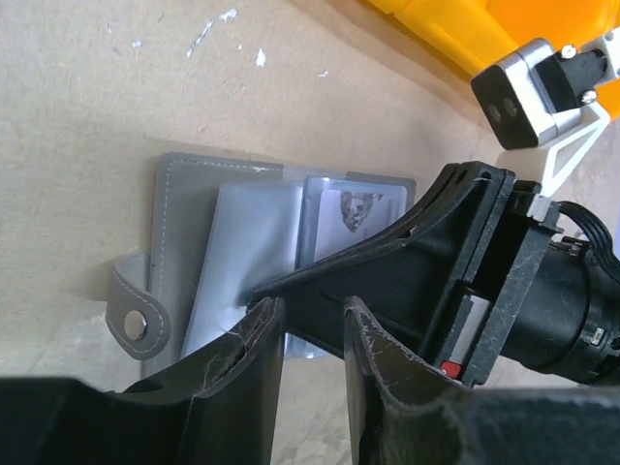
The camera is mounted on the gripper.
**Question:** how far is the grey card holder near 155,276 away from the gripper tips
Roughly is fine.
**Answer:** about 71 millimeters

